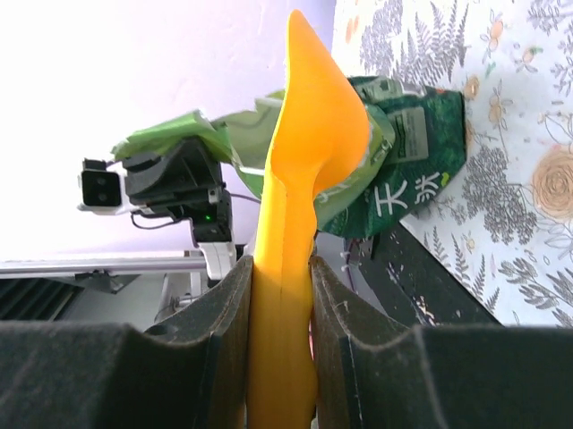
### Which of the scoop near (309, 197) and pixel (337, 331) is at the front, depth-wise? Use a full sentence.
Of the scoop near (309, 197) and pixel (337, 331), the lower depth value goes to pixel (337, 331).

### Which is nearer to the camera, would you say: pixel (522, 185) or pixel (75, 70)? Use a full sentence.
Comparing pixel (522, 185) with pixel (75, 70), the nearer to the camera is pixel (522, 185).

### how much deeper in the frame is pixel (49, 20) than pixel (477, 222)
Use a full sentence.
The front-to-back separation from pixel (477, 222) back to pixel (49, 20) is 42.3cm.

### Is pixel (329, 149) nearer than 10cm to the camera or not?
no

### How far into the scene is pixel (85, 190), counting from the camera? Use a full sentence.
Pixel (85, 190) is at a depth of 37.3cm.

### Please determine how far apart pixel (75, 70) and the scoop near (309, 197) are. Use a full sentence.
The straight-line distance between pixel (75, 70) and the scoop near (309, 197) is 81.1cm.

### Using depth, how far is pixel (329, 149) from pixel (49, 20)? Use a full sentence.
The Euclidean distance from pixel (329, 149) to pixel (49, 20) measures 82.9cm.

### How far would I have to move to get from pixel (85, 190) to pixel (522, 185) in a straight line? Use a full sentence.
The vector from pixel (85, 190) to pixel (522, 185) has a length of 39.8cm.

